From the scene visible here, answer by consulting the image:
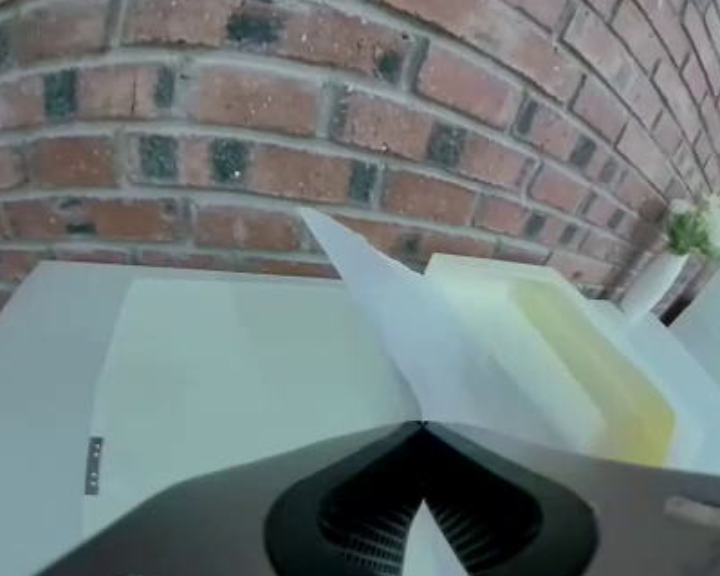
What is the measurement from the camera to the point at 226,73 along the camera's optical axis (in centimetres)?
18.2

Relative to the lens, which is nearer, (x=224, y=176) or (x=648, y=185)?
(x=224, y=176)

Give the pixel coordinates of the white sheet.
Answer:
[415,331]

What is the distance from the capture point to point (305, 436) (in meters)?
0.180

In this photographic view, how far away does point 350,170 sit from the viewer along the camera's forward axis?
9.92 inches

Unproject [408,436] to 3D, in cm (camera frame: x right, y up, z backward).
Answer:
(1.6, -5.5, -9.3)

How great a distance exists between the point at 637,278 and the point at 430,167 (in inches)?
22.39

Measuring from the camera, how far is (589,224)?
338 millimetres

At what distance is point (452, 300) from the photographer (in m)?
0.314

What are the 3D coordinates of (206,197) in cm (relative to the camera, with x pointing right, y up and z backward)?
(-14.6, 8.3, -24.6)

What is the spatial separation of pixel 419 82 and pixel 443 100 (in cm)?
2.8

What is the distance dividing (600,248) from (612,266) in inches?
4.20

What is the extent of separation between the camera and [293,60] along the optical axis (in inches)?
7.25

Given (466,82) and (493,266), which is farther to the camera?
(493,266)

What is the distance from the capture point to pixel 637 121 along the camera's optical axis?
22.3cm

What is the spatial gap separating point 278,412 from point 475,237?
29.1cm

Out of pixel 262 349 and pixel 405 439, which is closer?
pixel 405 439

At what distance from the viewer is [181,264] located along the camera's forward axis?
11.16 inches

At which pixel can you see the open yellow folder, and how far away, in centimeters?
[576,349], 26.3 centimeters
